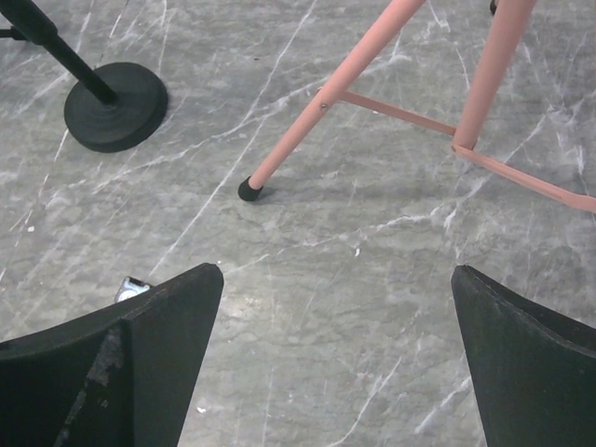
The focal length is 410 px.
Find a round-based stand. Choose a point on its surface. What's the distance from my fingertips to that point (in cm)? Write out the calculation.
Where the fingertips would meet: at (333, 272), depth ≈ 14.9 cm
Round-based stand: at (110, 128), depth ≈ 42.2 cm
Ahead = object depth - fingertip depth = 42.2 - 14.9 = 27.3 cm
Right of the fingertips ≈ -24.5 cm
Down from the fingertips ≈ -11.7 cm
Distance = √(ahead² + right² + down²) = √(27.3² + (-24.5)² + (-11.7)²) = 38.5 cm
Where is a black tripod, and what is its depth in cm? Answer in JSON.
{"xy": [118, 98], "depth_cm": 43.0}
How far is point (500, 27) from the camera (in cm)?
23.3
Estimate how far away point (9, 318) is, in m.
0.373
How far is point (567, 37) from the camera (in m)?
0.444
